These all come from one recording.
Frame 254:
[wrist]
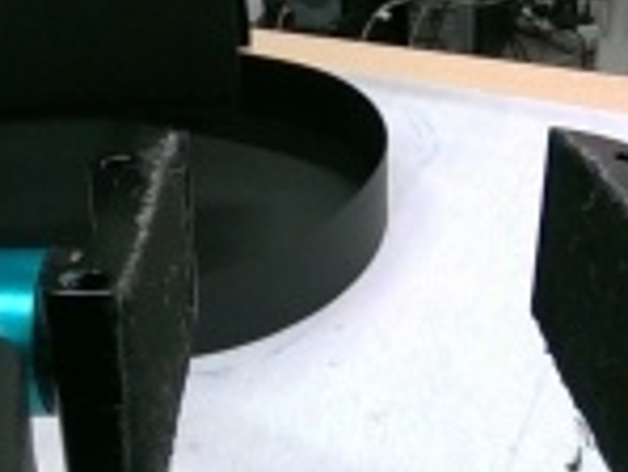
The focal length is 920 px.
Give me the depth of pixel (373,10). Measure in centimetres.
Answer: 172.8
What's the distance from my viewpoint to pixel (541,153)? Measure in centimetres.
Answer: 36.2
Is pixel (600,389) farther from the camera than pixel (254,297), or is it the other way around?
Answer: pixel (254,297)
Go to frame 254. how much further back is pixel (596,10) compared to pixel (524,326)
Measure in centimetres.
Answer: 179.5
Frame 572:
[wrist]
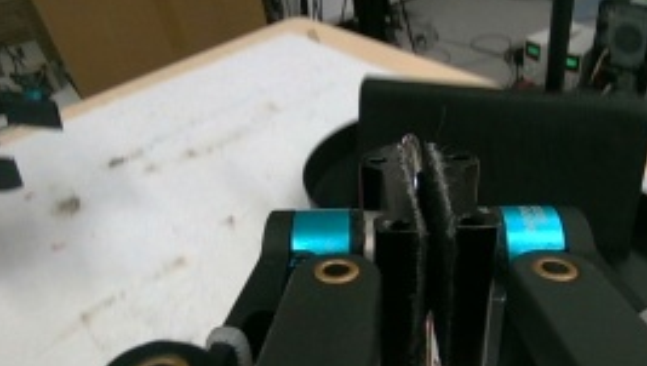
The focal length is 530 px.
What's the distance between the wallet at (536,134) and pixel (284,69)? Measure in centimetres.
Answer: 37.9
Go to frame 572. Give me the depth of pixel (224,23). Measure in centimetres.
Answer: 205.2
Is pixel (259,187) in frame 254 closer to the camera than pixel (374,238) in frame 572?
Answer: no
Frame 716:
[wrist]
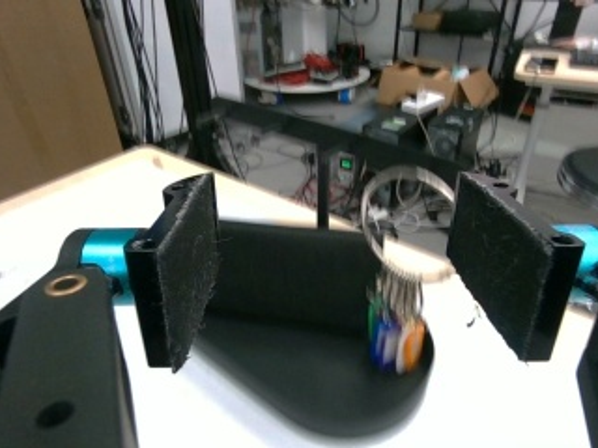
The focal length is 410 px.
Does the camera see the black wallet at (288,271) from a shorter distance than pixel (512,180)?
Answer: yes
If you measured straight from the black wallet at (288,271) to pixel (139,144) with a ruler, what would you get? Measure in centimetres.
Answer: 200.0
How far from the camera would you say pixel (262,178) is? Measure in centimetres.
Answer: 204.3
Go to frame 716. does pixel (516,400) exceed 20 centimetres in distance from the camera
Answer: yes
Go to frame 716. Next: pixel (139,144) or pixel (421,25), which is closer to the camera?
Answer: pixel (139,144)
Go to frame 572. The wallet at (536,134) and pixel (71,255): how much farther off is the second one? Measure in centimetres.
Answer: 10.4
